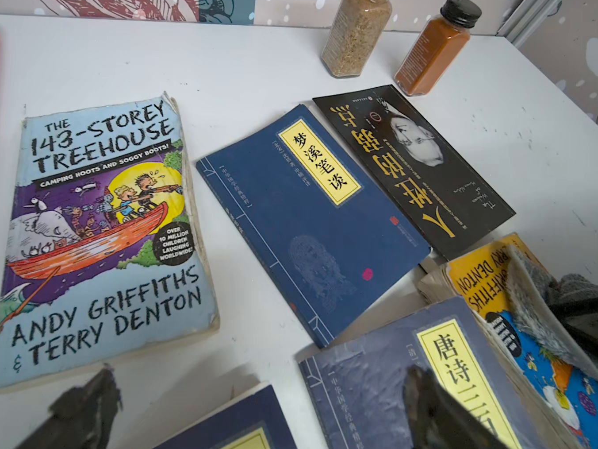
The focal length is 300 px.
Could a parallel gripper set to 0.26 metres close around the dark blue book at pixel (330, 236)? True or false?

True.

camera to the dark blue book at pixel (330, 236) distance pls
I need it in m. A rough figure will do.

0.27 metres.

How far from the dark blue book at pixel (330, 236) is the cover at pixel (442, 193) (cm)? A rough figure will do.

Roughly 15 centimetres in a straight line.

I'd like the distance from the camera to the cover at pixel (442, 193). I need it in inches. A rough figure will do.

The cover at pixel (442, 193) sits about 13 inches away.

